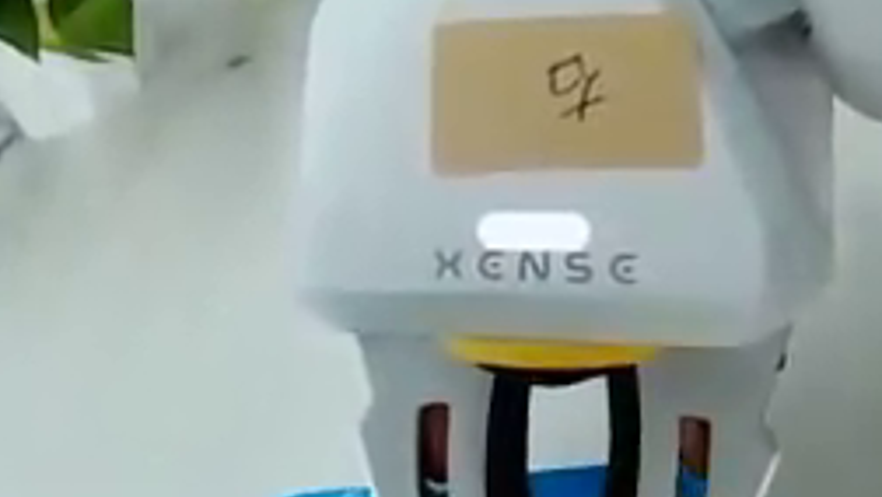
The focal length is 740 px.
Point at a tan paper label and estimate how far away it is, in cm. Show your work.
Location: (589, 92)
Edges: (431, 97), (697, 91)
Apparent span = √((697 - 431)² + (97 - 91)²) = 266 px
Actual span ≈ 2.5 cm
Depth = focal length × actual span / apparent span = 740 × 2.5 / 266 = 7.0 cm
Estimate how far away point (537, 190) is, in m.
0.066
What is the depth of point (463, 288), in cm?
6.9
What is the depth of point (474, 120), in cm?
6.7
